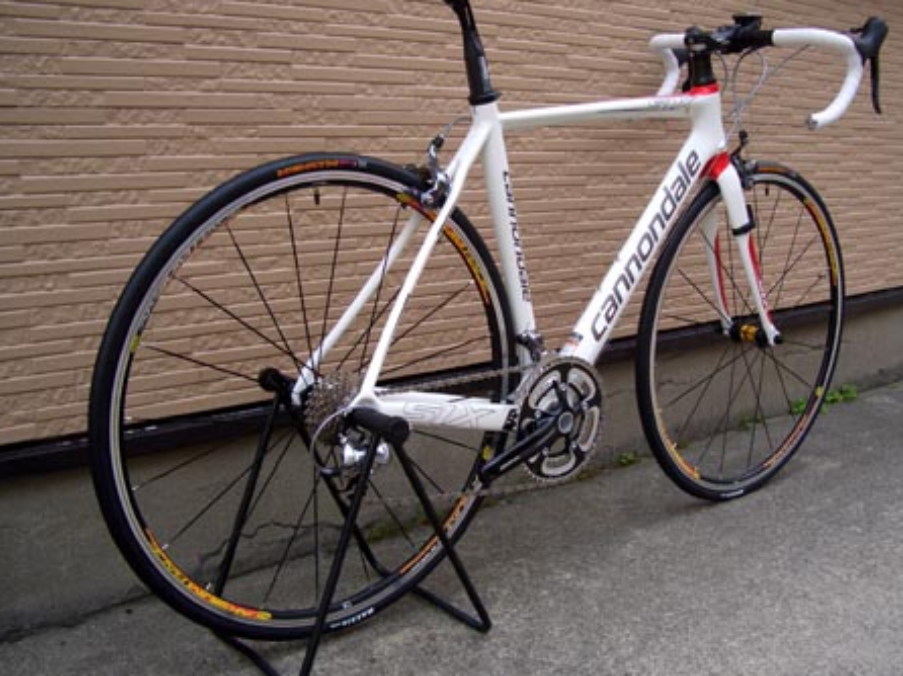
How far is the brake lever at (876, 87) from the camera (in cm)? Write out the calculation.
Endpoints: (875, 55), (877, 114)
Real span ≈ 10.7 cm
Apparent span = √((877 − 875)² + (114 − 55)²) = 59 px
Focal length ≈ 1020 px
Depth = focal length × real span / apparent span = 1020 × 10.7 / 59 = 185.0 cm
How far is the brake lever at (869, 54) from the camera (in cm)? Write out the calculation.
Endpoints: (855, 27), (881, 113)
Real span ≈ 15.8 cm
Apparent span = √((881 − 855)² + (113 − 27)²) = 90 px
Depth = focal length × real span / apparent span = 1020 × 15.8 / 90 = 179.1 cm
